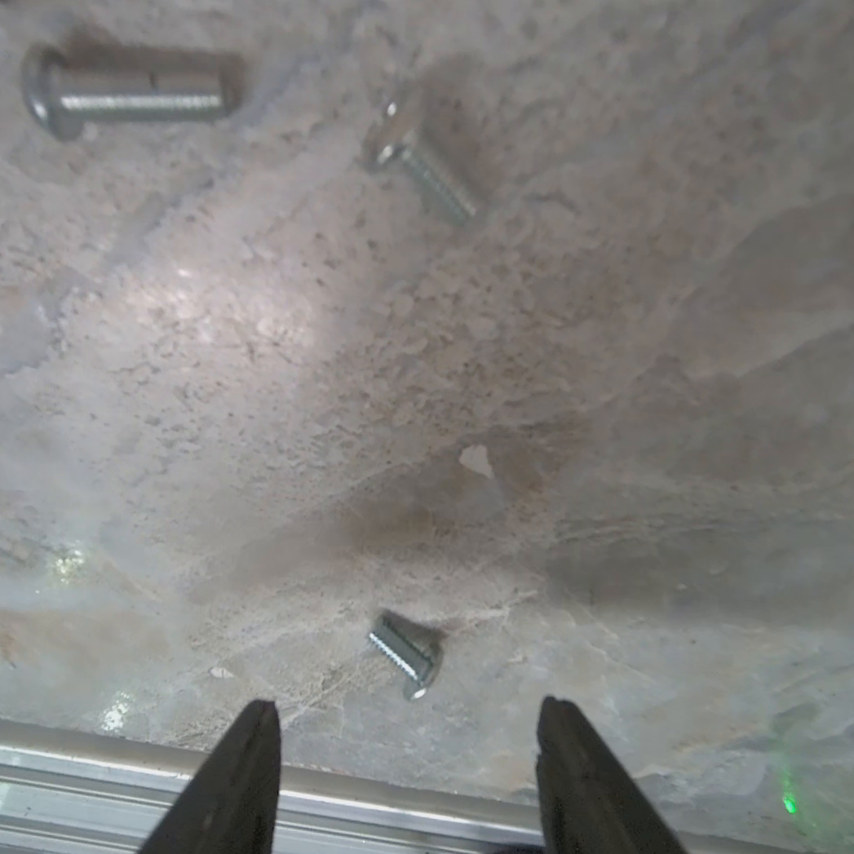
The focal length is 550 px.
left/right distance from the fingertips to the screw at (69,95)
Answer: 4.3 cm left, more or less.
For the screw at (69,95), give the up-or-down offset from the gripper's boresight in the wrist image.
Answer: Looks like 9.0 cm up.
